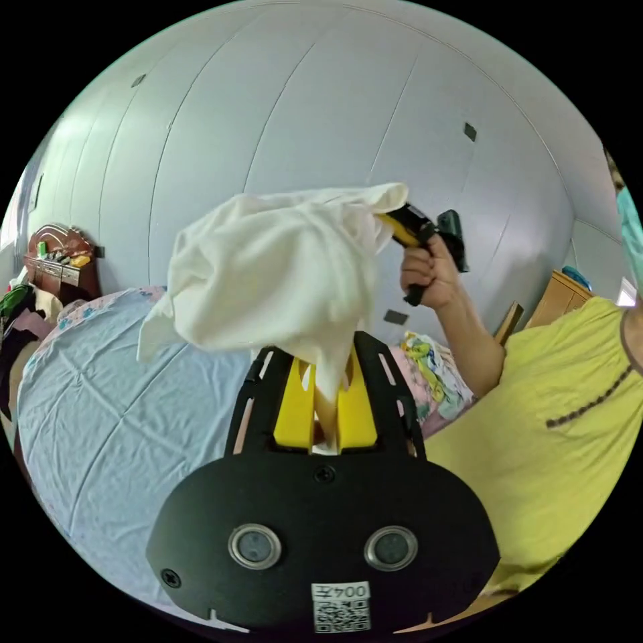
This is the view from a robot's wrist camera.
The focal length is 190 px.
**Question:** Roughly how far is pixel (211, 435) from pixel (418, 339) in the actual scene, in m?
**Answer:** 1.526

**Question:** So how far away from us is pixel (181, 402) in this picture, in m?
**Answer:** 0.590

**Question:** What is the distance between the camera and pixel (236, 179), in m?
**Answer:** 0.823

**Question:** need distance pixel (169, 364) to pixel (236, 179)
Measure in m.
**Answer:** 1.053

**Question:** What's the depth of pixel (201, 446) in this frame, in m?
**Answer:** 0.489

